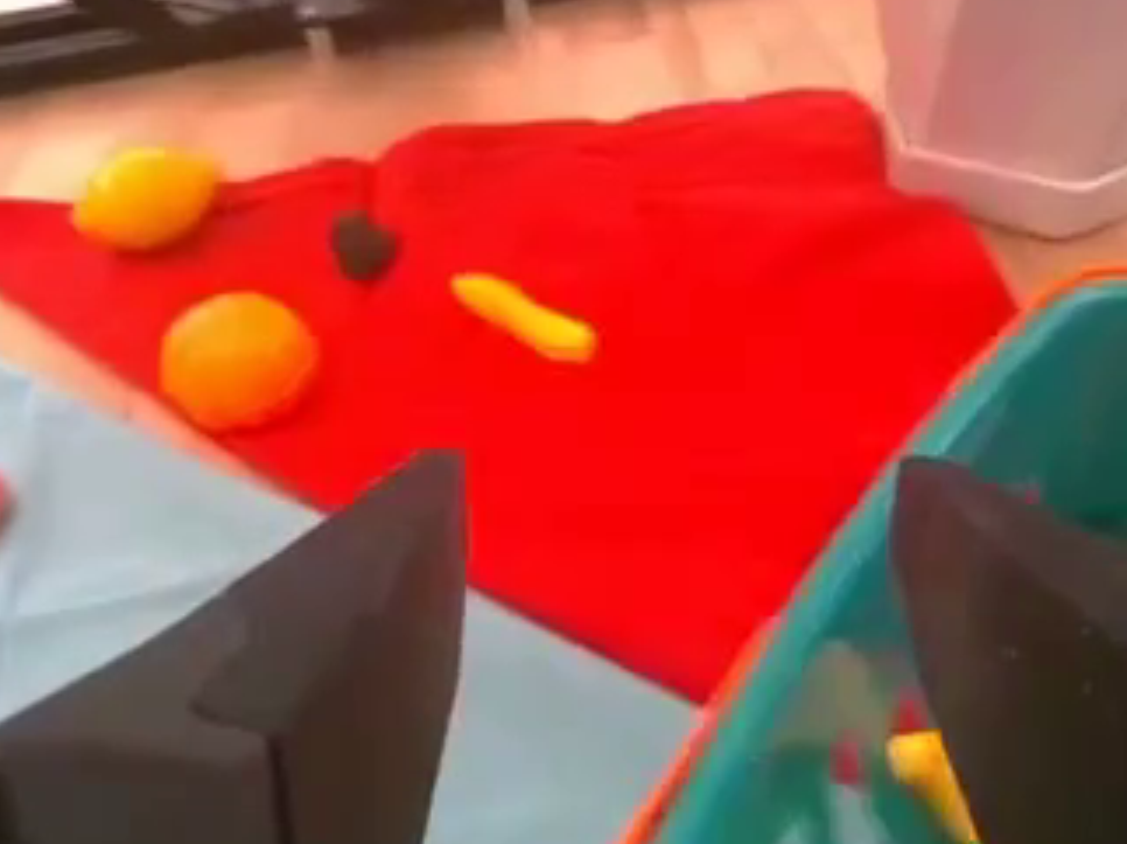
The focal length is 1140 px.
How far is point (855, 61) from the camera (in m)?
0.54
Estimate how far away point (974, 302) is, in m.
0.39
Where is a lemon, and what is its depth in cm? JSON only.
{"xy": [145, 204], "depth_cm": 47.2}
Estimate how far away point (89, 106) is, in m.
0.61
